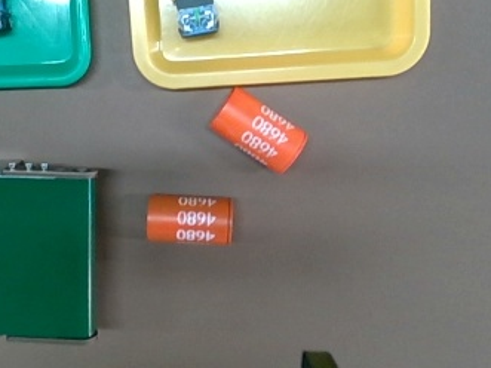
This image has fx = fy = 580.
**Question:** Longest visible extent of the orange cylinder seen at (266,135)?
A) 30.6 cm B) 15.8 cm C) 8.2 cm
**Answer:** C

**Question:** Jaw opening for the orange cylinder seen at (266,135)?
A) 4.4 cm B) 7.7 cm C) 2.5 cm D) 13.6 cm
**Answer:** A

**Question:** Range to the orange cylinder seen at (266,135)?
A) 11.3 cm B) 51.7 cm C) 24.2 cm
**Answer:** B

